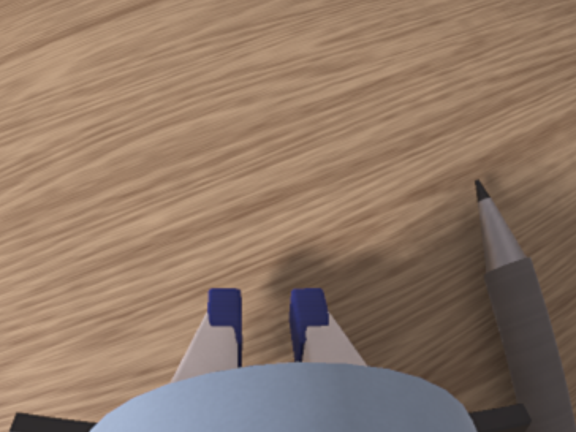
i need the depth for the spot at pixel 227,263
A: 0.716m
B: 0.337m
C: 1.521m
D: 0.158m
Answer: D
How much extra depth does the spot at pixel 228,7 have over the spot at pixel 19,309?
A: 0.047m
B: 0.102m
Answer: A
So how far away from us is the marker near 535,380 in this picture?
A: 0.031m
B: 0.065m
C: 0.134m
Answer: C
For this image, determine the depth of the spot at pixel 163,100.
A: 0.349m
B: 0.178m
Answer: B
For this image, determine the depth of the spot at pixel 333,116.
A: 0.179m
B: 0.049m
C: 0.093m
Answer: A
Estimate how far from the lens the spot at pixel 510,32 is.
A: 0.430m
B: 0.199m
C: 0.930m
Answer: B
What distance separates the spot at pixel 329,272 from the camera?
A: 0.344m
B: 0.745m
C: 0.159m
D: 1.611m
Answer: C
